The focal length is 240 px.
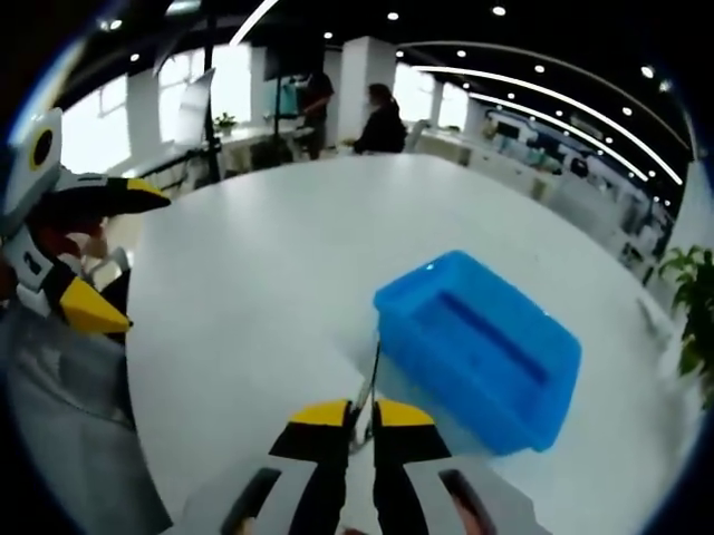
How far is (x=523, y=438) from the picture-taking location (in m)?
0.098

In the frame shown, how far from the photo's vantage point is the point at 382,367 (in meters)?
0.186

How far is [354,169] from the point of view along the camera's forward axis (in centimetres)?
61.8

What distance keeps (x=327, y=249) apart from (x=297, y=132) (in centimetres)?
191.6

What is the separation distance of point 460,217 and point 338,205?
24.0 centimetres

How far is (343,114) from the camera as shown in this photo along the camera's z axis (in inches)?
120.21

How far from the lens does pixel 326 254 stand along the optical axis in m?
0.297

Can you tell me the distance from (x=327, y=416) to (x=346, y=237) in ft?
0.900

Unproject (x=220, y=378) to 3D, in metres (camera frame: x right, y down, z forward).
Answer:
(-0.116, 0.078, 0.160)

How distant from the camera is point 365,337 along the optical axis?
209 mm

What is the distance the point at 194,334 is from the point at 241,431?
0.361 ft

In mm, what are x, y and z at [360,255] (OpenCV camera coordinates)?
(1, -36, 301)

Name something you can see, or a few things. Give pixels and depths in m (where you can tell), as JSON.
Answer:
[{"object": "tweezers", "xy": [367, 385]}, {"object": "container", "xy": [481, 348], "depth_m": 0.201}]

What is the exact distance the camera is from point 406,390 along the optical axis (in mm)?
171

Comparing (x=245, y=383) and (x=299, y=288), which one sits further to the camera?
(x=299, y=288)

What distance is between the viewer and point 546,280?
0.303m

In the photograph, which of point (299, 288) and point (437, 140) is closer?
point (299, 288)

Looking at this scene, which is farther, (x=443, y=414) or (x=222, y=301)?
(x=222, y=301)
